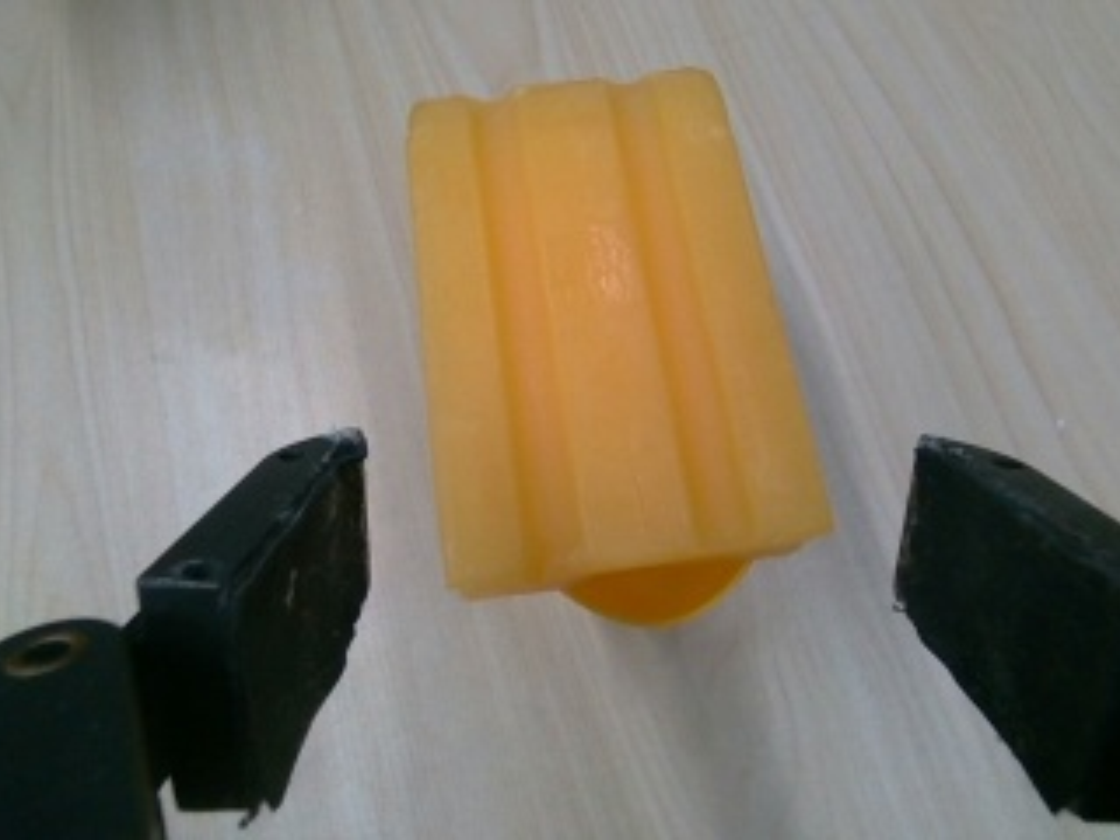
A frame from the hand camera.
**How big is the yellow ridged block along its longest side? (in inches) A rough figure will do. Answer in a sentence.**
That's around 5 inches.

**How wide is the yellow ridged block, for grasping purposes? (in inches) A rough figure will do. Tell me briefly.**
Approximately 3 inches.

